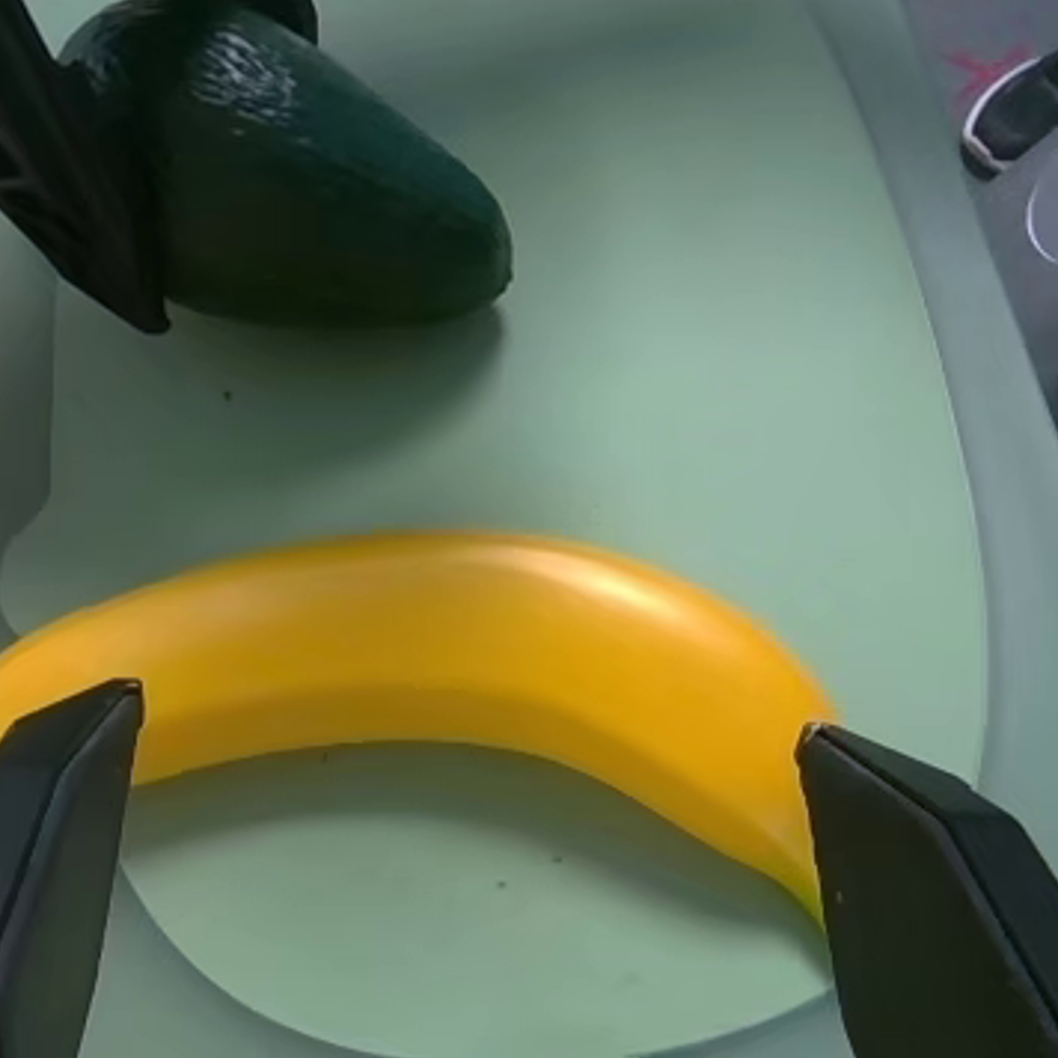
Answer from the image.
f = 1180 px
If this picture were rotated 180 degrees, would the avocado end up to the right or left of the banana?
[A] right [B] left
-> A
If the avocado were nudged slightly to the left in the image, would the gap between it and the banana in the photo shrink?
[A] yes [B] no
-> B
